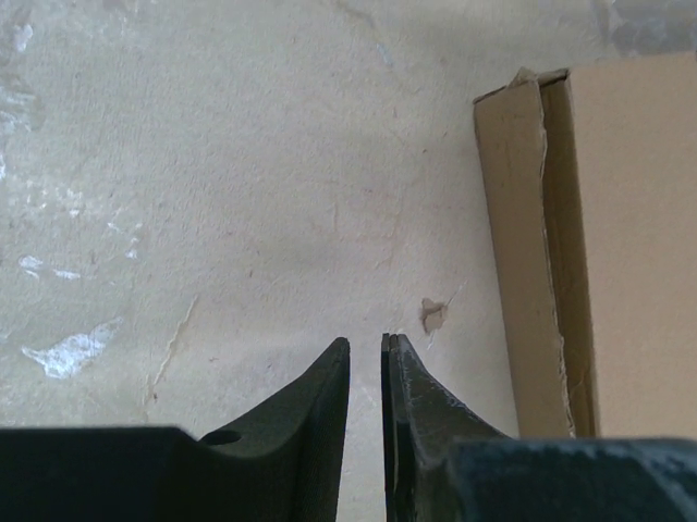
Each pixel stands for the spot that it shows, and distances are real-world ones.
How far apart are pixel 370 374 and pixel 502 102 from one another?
12.5 cm

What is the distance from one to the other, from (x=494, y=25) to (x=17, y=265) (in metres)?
0.21

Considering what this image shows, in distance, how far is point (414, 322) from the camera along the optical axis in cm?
21.0

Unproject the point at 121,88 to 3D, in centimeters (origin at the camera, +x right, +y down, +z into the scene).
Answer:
(-7.6, -5.9, 16.7)

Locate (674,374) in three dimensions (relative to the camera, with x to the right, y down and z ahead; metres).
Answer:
(0.134, 0.047, 0.179)

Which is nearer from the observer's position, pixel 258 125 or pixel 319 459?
pixel 319 459

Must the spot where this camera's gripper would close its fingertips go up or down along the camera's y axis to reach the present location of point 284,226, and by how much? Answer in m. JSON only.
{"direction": "up", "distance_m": 0.039}

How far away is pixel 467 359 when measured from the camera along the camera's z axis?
0.725 feet

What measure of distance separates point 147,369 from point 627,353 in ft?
0.59

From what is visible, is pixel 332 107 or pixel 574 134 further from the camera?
pixel 332 107

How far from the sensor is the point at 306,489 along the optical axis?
0.256ft

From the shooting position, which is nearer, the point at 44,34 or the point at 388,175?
the point at 44,34

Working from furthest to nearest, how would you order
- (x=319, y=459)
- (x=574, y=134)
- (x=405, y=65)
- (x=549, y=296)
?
(x=405, y=65), (x=549, y=296), (x=574, y=134), (x=319, y=459)

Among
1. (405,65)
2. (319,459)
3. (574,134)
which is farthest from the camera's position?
(405,65)

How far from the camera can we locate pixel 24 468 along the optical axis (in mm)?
36

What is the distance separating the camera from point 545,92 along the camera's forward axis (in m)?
0.15

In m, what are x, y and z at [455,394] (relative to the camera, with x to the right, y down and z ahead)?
(0.052, 0.064, 0.222)

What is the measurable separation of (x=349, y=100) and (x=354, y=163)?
25 millimetres

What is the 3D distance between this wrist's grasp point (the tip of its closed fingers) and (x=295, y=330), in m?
0.06

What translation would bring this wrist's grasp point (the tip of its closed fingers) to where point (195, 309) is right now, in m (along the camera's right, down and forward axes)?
(-0.065, -0.007, 0.035)

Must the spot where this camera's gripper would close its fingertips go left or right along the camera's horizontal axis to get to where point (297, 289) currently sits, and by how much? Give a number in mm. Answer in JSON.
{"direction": "left", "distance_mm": 28}

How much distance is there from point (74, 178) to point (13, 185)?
0.02 meters

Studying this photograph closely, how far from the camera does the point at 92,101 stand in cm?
16.5

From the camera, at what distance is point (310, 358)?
0.20 m

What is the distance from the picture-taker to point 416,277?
0.682 ft

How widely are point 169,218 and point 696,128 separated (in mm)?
200

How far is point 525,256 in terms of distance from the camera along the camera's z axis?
0.18 metres
